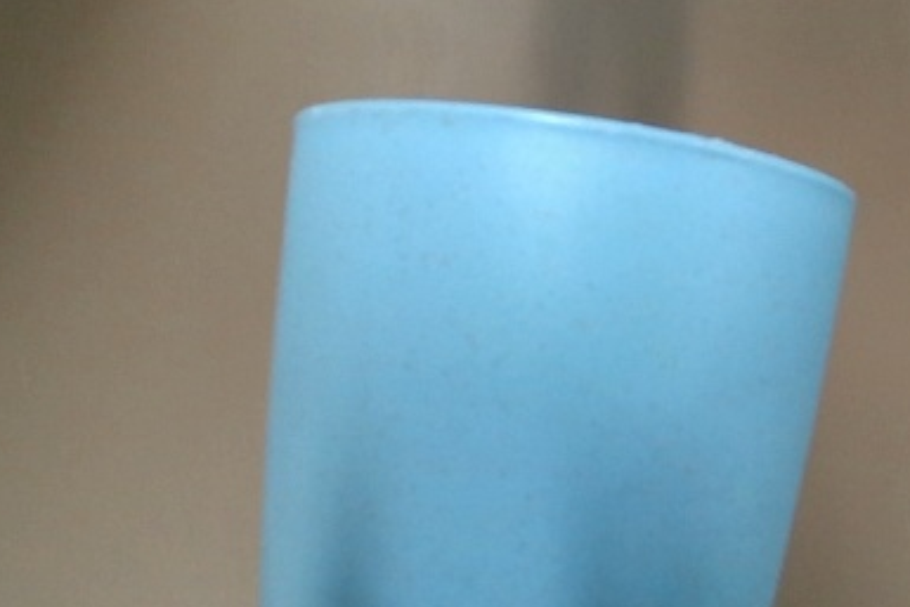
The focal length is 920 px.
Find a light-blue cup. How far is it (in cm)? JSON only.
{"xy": [554, 331], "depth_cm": 9.1}
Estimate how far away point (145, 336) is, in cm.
48.6
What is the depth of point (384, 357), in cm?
9.4
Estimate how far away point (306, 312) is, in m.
0.101
